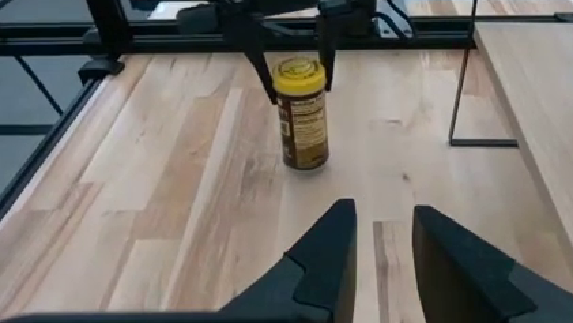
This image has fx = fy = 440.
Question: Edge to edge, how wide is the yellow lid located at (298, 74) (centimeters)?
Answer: 4.7

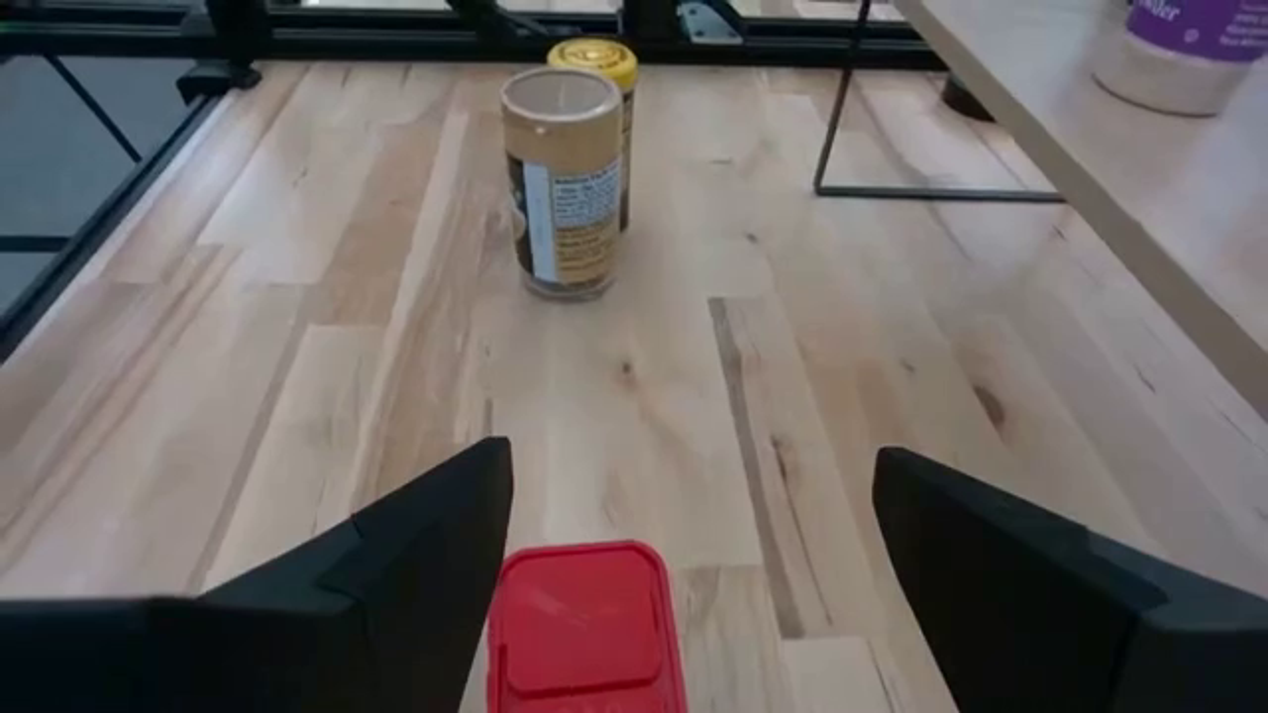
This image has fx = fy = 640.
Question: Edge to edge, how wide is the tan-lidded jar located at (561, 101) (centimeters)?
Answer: 5.3

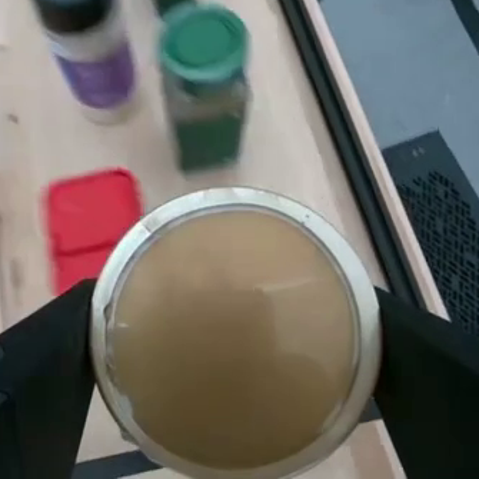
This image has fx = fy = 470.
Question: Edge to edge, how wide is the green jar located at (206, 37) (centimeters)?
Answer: 4.3

